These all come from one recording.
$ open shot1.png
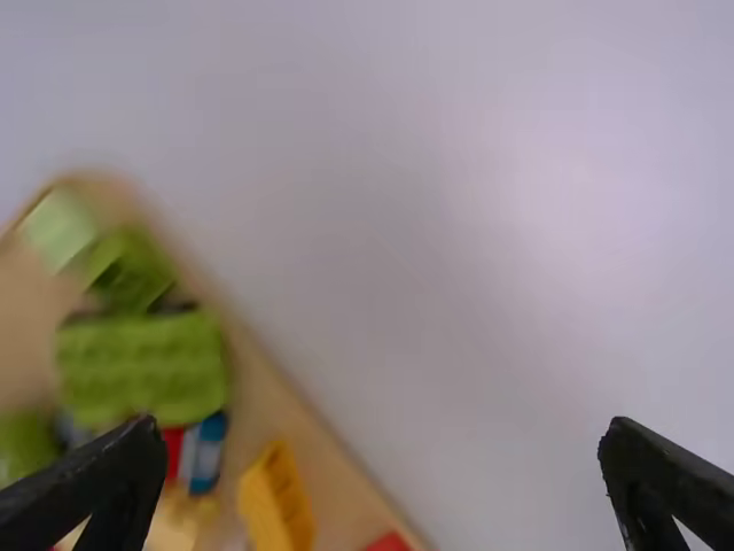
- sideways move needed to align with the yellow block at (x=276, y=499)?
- 0.052 m to the left.
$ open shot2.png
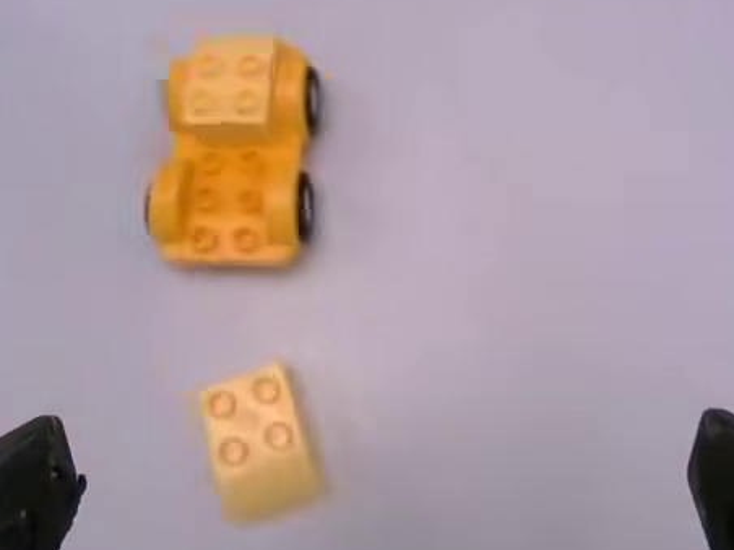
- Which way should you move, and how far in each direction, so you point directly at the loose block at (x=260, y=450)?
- 0.041 m to the left and 0.094 m down.
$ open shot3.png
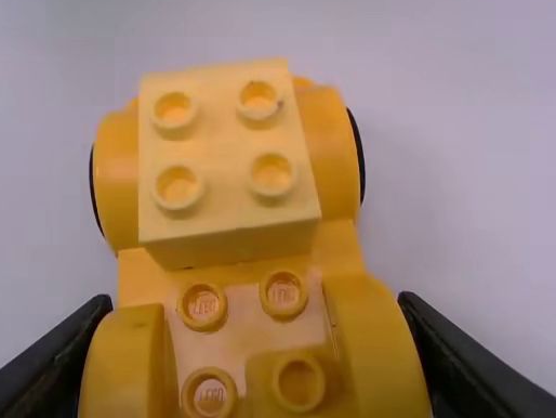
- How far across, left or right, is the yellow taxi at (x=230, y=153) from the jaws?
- 0.005 m to the left.
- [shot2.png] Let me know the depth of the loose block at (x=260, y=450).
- 0.217 m.
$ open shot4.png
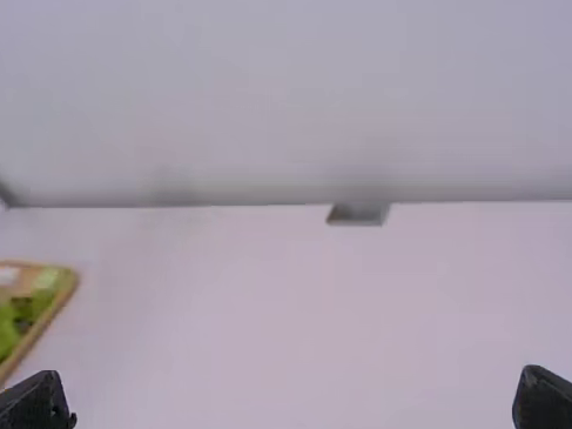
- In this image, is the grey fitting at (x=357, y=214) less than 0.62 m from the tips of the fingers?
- Yes.
